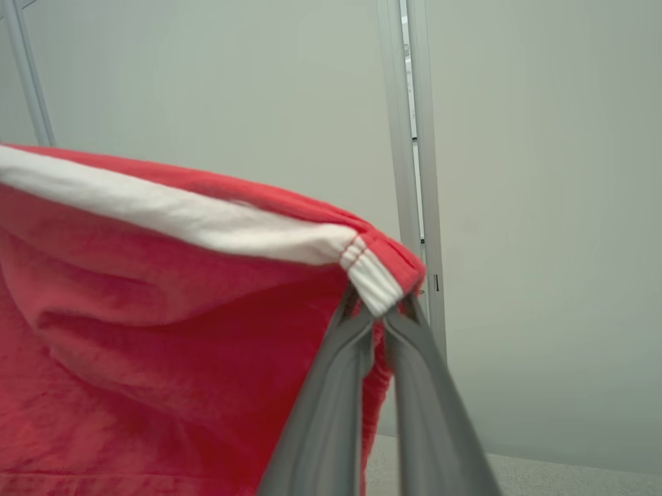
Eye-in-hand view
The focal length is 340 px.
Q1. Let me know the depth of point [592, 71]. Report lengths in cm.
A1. Roughly 46.0 cm

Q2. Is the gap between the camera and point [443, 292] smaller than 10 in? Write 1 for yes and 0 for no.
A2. 0

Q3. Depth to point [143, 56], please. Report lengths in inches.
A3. Roughly 31.1 in

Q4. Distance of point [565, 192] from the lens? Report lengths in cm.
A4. Roughly 51.1 cm

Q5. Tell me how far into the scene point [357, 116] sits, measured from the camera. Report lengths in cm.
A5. Roughly 62.4 cm

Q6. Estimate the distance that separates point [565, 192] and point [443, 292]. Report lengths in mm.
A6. Roughly 273 mm

